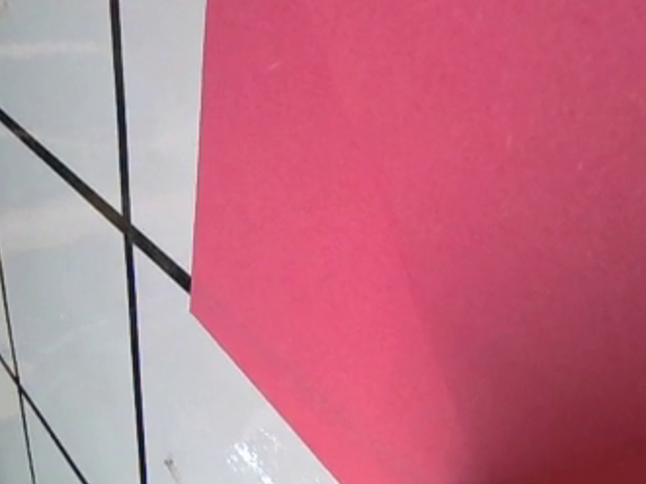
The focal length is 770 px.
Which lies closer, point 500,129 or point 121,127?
point 500,129

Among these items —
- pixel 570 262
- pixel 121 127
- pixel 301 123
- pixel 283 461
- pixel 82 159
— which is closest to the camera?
pixel 570 262

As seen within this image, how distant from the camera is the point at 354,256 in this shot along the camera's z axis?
0.097 meters

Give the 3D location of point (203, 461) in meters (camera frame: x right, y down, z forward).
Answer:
(-0.023, 0.043, 0.153)

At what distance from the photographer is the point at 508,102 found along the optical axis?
0.235 ft

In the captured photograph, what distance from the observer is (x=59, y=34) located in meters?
0.164

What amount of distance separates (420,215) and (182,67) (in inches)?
2.18

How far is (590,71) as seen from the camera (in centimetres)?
6.4

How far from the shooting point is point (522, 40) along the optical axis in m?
0.069

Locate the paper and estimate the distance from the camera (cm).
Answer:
(582, 166), 6.6 cm

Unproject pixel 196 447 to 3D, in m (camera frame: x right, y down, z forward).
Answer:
(-0.025, 0.041, 0.155)

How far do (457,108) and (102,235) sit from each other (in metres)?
0.111

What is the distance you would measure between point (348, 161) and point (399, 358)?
0.081 feet

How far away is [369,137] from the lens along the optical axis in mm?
90

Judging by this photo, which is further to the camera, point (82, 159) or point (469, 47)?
point (82, 159)

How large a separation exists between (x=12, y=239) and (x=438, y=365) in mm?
178

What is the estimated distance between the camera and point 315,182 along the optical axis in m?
0.101

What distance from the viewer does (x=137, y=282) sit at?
160 millimetres
